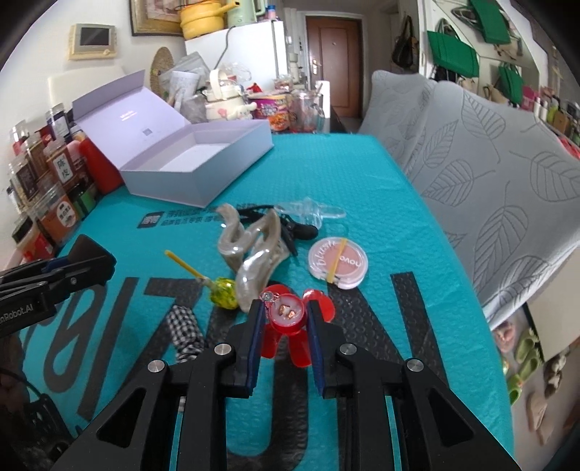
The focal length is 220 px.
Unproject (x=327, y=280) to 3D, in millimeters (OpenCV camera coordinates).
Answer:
(36, 28, 188)

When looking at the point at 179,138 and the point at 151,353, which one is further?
the point at 179,138

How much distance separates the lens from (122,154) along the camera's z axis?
331 mm

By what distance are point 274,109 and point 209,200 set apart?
0.361m

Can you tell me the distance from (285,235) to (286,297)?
0.358ft

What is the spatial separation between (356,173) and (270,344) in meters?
0.288

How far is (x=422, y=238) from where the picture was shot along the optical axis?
0.695 feet

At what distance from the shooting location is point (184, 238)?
0.249 metres

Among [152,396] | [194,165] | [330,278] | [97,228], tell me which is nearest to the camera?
[152,396]

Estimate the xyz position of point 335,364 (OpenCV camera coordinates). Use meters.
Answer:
(0.017, 0.041, 0.069)

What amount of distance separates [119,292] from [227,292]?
0.478 ft

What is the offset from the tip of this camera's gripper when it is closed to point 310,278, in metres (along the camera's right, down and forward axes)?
(0.022, -0.008, 0.068)

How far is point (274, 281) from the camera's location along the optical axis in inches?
7.79

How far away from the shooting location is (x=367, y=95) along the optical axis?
9.383 feet

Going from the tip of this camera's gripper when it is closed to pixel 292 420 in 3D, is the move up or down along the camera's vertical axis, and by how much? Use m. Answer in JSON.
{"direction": "down", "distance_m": 0.077}

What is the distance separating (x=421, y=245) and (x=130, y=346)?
30.5 cm

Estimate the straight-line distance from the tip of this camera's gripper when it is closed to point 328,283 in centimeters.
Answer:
7.2

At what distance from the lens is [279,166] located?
356 millimetres

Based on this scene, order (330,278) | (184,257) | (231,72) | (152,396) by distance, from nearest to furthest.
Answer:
(152,396), (330,278), (184,257), (231,72)

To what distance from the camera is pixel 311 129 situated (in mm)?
440

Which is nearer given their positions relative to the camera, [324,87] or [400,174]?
[400,174]

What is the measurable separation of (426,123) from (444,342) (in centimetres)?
46.2

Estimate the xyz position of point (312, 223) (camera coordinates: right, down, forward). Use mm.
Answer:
(27, -24, 224)

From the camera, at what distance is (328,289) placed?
0.187 m

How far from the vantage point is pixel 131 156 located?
1.122 feet

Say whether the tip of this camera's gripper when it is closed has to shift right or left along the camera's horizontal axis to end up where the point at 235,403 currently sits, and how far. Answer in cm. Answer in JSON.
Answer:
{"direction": "left", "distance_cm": 3.5}

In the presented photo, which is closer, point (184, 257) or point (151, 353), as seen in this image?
point (151, 353)
